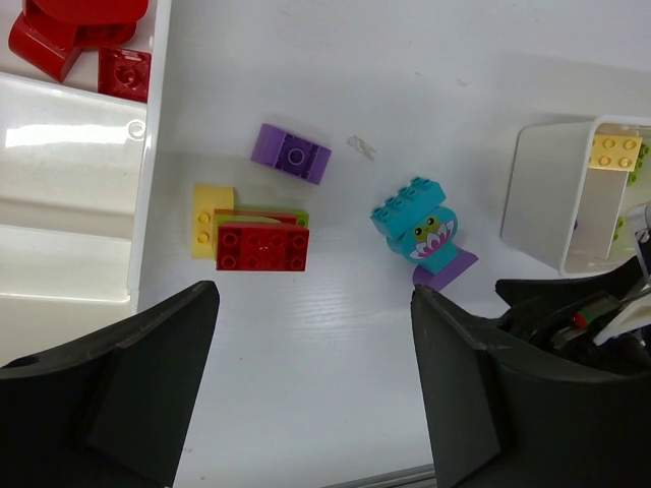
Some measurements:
To move the yellow brick @ (211, 198) onto the spot where the single-stud purple brick @ (283, 151) is, which way and how far in camera left/right, up/down and forward/back?
A) left: 2.2 inches, then up: 1.5 inches, then forward: 0.1 inches
B) left: 2.2 inches, then down: 1.5 inches, then forward: 0.1 inches
C) right: 2.2 inches, then down: 1.5 inches, then forward: 0.1 inches
D) right: 2.2 inches, then up: 1.5 inches, then forward: 0.1 inches
D
Can you confirm whether the single-stud purple brick @ (283, 151) is wider than 1.9 inches?
A) No
B) Yes
A
